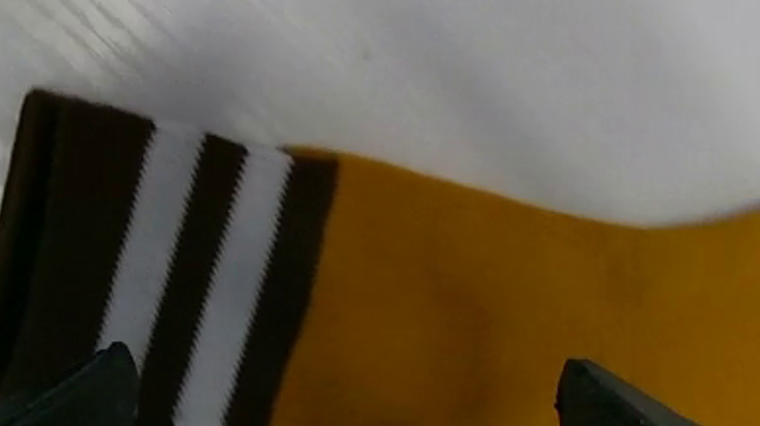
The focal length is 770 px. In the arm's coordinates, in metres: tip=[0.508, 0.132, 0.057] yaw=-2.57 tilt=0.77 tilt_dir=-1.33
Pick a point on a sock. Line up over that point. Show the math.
Sock: at (346, 317)
Going straight down, the gripper lands at: (309, 334)
Offset right in the image ≈ 0.009 m
Offset up in the image ≈ 0.003 m
Image right, in the arm's axes = (cos(yaw), sin(yaw)) = (cos(-2.57), sin(-2.57)) = (-0.841, -0.541)
Image up, in the arm's axes = (-sin(yaw), cos(yaw)) = (0.541, -0.841)
Move = offset right × image right + offset up × image up = 0.009 × (-0.841, -0.541) + 0.003 × (0.541, -0.841) = (-0.006, -0.007) m
Goal = tip + move = (0.508, 0.132) + (-0.006, -0.007) = (0.502, 0.125) m
Length of the move = √((-0.006)² + (-0.007)²) = 0.009 m
Lined up already (within 0.02 m)? 0.009 < 0.02, so yes
